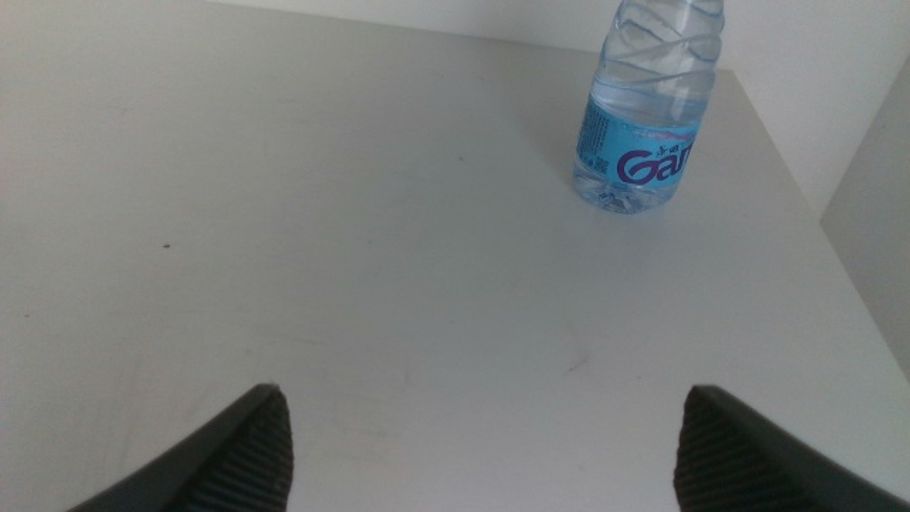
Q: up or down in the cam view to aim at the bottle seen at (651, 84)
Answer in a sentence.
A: Move up in the image.
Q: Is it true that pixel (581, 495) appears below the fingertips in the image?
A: Yes.
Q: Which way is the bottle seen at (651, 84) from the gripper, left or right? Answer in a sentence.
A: Pretty sure it's right.
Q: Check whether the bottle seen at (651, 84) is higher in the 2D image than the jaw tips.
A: Yes.
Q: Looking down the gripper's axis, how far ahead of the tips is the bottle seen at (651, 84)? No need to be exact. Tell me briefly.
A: 0.26 meters in the pointing direction.
